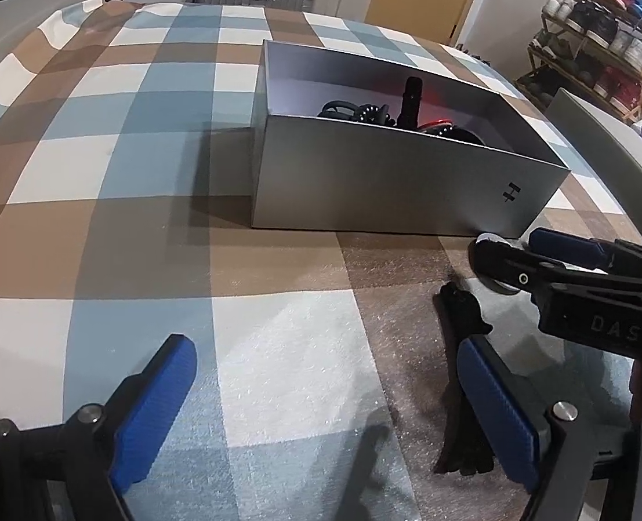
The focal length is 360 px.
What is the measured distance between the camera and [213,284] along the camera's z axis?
15.0 cm

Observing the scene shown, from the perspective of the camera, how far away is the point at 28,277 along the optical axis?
4.92 inches

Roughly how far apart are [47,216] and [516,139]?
0.299m

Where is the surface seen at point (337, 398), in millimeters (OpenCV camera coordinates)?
(6, 54, 131)

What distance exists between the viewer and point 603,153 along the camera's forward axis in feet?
1.283

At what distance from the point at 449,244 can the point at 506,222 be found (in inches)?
1.74

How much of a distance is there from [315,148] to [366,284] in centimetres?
6.8

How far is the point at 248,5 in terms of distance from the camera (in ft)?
3.610

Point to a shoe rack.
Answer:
(604, 40)

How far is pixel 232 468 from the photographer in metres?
0.106

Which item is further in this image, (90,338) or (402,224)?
(402,224)

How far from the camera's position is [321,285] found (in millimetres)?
163

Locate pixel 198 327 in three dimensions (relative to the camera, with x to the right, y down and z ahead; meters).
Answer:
(-0.049, 0.027, 0.136)

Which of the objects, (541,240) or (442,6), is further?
(442,6)

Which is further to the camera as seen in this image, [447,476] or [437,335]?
[437,335]

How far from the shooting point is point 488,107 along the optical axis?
0.237 m

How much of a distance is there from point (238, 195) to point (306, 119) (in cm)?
7.1

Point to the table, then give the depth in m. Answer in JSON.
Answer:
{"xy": [65, 208], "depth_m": 0.153}

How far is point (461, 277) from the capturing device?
186mm

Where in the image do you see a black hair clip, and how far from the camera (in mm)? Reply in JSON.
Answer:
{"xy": [465, 313], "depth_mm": 160}
